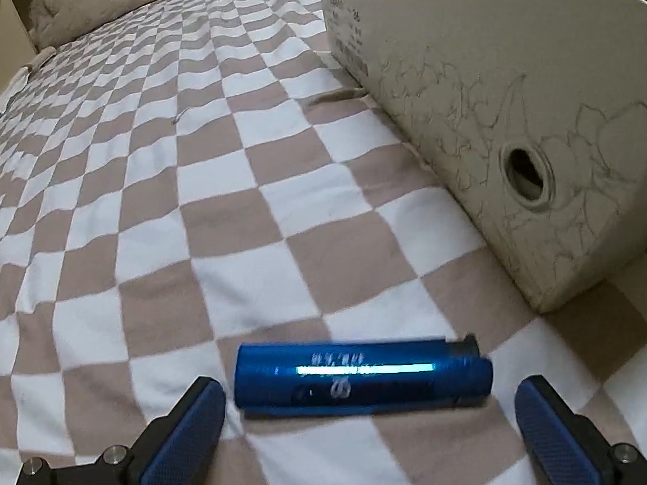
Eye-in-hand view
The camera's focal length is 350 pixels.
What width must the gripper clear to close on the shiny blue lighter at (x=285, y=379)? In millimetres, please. 22 mm
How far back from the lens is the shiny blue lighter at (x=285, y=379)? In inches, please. 3.8 in
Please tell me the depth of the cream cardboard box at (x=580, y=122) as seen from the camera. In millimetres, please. 67 mm
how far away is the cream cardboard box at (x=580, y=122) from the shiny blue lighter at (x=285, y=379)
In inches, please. 4.2 in
